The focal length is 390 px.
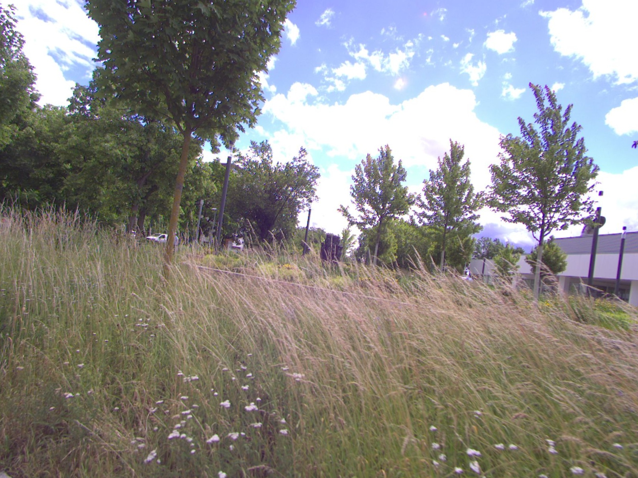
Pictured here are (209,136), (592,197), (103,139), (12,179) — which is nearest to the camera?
(209,136)

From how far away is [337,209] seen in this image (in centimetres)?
1866

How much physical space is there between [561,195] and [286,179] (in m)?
23.9

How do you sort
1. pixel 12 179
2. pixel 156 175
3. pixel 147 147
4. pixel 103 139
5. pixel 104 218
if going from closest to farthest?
1. pixel 103 139
2. pixel 147 147
3. pixel 156 175
4. pixel 12 179
5. pixel 104 218

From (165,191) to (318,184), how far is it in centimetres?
1519

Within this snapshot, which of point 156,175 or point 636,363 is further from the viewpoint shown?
point 156,175

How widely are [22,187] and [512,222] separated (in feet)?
97.7

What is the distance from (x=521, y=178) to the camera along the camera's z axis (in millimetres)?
11544

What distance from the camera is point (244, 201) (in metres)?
34.6

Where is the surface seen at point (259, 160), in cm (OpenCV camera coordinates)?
(-545, -689, 3605)

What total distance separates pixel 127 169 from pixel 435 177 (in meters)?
15.4

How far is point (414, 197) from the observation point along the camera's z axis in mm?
19256

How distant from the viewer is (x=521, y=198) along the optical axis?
1075cm

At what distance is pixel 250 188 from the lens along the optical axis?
110 feet

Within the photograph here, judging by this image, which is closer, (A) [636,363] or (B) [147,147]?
(A) [636,363]

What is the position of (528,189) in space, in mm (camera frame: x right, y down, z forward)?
(5527, -1268, 10551)

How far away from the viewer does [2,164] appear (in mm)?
25647

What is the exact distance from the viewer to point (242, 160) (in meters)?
34.9

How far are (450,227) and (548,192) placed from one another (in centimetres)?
631

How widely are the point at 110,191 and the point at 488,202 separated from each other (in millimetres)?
23109

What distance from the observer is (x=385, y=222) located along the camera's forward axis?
59.9 ft

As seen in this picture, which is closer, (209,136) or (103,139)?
(209,136)

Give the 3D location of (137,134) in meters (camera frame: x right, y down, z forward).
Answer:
(-9.19, -5.09, 19.88)
